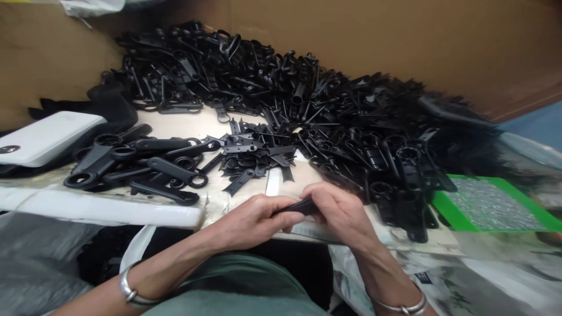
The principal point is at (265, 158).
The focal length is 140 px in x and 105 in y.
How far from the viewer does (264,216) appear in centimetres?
16.3

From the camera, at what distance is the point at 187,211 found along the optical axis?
0.187 metres

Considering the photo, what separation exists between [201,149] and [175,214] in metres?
0.142

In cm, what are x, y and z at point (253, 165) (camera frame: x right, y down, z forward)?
(-2.4, 1.9, 26.4)

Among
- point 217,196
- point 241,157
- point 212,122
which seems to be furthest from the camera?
point 212,122

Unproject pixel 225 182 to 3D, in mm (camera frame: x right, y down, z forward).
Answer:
(-74, 60, 250)

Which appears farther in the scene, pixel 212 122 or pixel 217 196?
pixel 212 122

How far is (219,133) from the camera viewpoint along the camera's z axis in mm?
330

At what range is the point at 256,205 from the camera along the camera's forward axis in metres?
0.161

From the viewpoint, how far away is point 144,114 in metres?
0.327

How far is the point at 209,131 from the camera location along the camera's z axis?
1.087ft

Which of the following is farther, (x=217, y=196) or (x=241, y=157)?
(x=241, y=157)

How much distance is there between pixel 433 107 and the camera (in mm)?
371

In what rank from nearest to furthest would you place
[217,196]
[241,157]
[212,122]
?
[217,196] < [241,157] < [212,122]

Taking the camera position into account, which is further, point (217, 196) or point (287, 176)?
point (287, 176)

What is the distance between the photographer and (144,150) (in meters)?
0.212

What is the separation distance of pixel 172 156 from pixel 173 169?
0.035 metres

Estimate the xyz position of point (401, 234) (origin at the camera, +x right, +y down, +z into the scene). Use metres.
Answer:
(0.241, 0.181, 0.244)

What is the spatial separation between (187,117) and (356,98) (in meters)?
0.497

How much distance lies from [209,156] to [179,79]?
27.8cm

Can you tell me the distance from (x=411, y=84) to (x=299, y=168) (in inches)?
22.25

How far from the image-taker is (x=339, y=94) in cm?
42.8

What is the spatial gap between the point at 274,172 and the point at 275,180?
0.074ft
